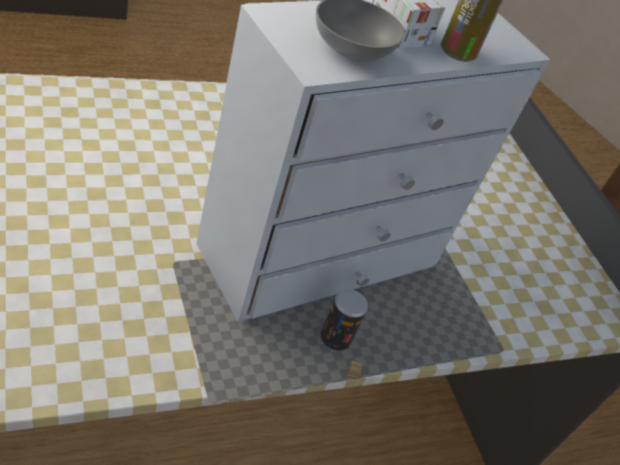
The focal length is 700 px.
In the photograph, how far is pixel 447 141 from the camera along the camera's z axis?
50.17 inches

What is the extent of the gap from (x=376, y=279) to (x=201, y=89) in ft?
2.47

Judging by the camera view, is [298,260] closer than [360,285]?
Yes

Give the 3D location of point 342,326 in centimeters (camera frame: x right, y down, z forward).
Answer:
(6.2, 18.1, 135.0)

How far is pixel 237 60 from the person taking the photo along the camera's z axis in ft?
3.84

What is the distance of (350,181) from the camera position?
1.21 m

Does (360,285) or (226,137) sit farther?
(360,285)

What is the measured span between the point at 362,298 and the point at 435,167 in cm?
28.7

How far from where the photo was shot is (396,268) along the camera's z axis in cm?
153.8

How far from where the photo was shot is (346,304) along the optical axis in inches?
52.58

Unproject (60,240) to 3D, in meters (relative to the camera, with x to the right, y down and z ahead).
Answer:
(-0.506, 0.017, 1.433)

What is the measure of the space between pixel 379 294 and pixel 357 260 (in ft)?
0.50

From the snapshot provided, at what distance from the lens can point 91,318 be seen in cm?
132.4

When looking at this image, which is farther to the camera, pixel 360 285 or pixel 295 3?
pixel 360 285

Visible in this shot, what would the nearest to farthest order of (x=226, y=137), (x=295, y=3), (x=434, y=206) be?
(x=295, y=3)
(x=226, y=137)
(x=434, y=206)

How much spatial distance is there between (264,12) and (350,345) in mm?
668

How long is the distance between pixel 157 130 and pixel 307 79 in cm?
81.4

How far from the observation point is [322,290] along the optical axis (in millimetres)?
1445

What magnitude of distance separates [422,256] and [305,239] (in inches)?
14.98

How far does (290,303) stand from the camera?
142.2cm

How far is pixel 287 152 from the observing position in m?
1.09

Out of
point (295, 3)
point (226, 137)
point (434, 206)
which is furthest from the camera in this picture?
point (434, 206)

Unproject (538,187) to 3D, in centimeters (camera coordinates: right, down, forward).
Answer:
(64.0, -12.6, 196.6)
